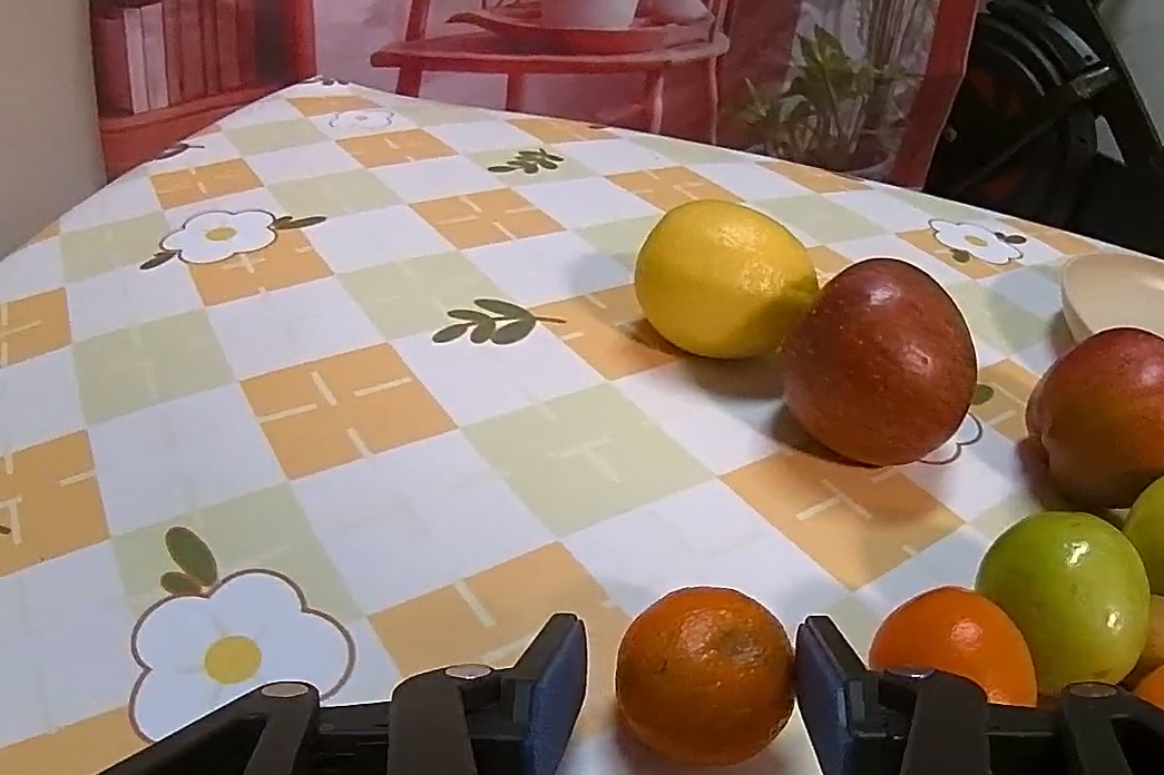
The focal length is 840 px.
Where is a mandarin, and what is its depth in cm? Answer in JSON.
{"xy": [704, 670], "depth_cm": 14.4}
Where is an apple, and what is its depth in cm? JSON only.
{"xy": [877, 359], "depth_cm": 23.2}
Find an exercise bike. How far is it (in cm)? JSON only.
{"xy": [1114, 80], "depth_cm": 115.1}
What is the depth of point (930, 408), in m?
0.235
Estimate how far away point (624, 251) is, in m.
0.364
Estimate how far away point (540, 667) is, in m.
0.121
